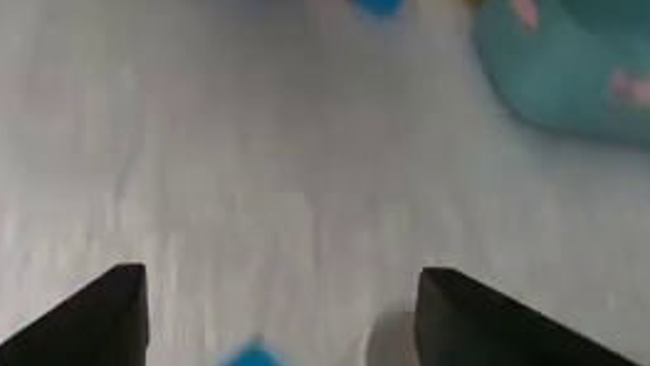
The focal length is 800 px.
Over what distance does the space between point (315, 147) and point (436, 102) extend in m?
0.09

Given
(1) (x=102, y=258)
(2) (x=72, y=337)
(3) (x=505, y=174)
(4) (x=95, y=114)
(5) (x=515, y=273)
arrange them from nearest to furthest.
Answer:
(2) (x=72, y=337), (1) (x=102, y=258), (4) (x=95, y=114), (5) (x=515, y=273), (3) (x=505, y=174)

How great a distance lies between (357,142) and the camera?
0.37m

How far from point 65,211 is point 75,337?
0.21 m

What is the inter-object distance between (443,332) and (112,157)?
0.752 ft

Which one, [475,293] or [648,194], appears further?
[648,194]

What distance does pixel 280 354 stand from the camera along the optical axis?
0.29 meters

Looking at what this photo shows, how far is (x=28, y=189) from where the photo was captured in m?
0.28

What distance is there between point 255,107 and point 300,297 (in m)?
0.10

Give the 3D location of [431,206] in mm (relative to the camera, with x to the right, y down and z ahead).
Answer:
(45, 10, 366)

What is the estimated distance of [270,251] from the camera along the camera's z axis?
0.31 meters

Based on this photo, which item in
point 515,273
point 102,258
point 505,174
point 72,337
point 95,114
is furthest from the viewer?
point 505,174

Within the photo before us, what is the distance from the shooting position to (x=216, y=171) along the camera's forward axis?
1.064 ft

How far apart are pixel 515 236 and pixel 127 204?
0.587 ft

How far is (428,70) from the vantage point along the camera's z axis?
428 mm

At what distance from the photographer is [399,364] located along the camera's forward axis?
25.7 centimetres

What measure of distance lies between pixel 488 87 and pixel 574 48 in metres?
0.06

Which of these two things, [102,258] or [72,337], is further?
[102,258]

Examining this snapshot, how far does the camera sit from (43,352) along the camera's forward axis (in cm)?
7.5

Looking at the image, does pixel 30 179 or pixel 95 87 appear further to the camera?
pixel 95 87

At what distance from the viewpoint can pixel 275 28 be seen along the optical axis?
39.5 centimetres

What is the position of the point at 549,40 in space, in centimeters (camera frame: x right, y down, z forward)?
(10.4, -6.7, 39.9)

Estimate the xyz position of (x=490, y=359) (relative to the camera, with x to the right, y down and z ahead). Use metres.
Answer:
(0.017, 0.018, 0.087)
